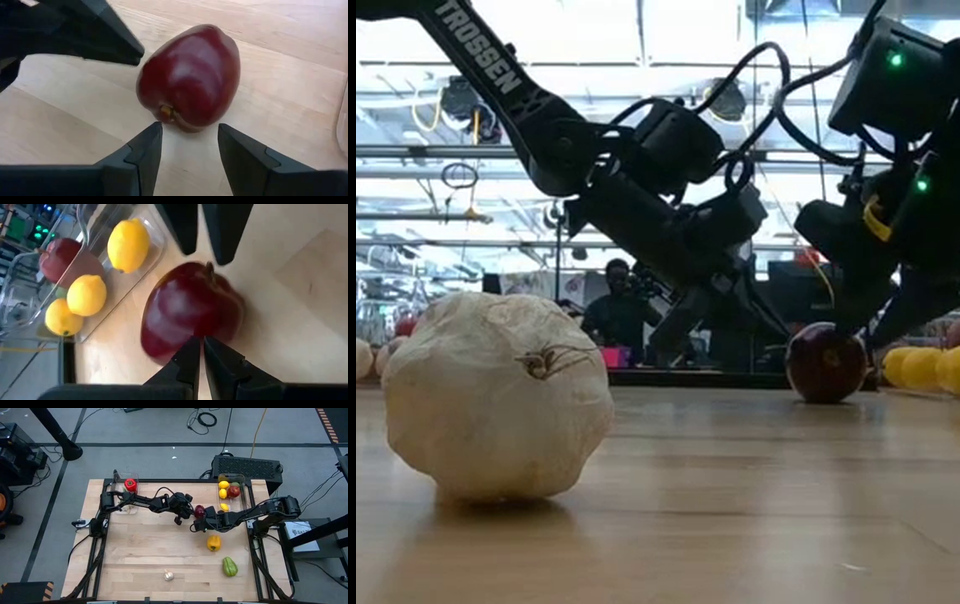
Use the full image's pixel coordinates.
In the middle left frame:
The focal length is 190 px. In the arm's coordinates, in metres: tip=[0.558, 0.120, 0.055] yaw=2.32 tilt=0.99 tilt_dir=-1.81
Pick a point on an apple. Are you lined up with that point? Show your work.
Apple: at (191, 312)
Where the gripper would land if lowered vertically: (244, 358)
Gap right in the image ≈ -0.005 m
Gap up in the image ≈ 0.020 m
Image right, in the arm's axes = (cos(yaw), sin(yaw)) = (cos(2.32), sin(2.32)) = (-0.681, 0.732)
Image up, in the arm's axes = (-sin(yaw), cos(yaw)) = (-0.732, -0.681)
Move = gap right * image right + gap up * image up = -0.005 * (-0.681, 0.732) + 0.020 * (-0.732, -0.681) = (-0.011, -0.017) m
New position = tip + move = (0.558, 0.120) + (-0.011, -0.017) = (0.547, 0.103) m
Length of the move = sqrt((-0.011)^2 + (-0.017)^2) = 0.02025 m
Lined up (within 0.02 m)? 0.02025 >= 0.02, so no
